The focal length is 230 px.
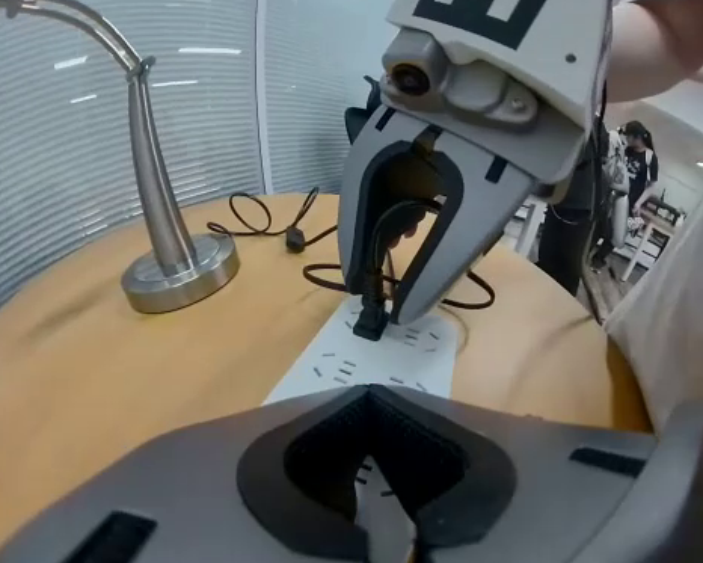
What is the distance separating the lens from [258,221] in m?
0.443

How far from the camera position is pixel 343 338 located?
14.8 cm

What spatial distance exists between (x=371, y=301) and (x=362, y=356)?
0.035m

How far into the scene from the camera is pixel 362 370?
135 millimetres

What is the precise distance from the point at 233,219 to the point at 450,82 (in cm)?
49.1

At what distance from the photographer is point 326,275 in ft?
0.864

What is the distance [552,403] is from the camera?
117mm

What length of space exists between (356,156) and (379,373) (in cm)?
12.8

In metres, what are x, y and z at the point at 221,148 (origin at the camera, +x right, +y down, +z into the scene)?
(-0.430, -0.428, 0.626)

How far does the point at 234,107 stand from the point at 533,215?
1.435 m

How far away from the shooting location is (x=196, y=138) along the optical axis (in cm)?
55.3

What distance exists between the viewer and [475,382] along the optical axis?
0.140 metres

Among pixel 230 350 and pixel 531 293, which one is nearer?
pixel 230 350

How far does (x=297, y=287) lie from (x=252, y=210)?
0.370 metres

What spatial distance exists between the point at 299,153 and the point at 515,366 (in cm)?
99.7

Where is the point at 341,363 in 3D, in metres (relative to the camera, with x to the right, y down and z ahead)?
(-0.007, 0.052, 0.140)

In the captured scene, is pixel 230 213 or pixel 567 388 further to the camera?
pixel 230 213

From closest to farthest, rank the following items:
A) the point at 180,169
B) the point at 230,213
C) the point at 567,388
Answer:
the point at 567,388 → the point at 230,213 → the point at 180,169

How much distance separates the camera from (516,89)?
0.195 ft

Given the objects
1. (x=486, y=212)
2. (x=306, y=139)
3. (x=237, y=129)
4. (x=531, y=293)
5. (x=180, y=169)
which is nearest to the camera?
(x=486, y=212)

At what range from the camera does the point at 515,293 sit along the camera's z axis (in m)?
0.228

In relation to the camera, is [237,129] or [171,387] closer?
[171,387]

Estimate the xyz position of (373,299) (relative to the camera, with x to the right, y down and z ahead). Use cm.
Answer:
(1.4, 1.1, 14.1)
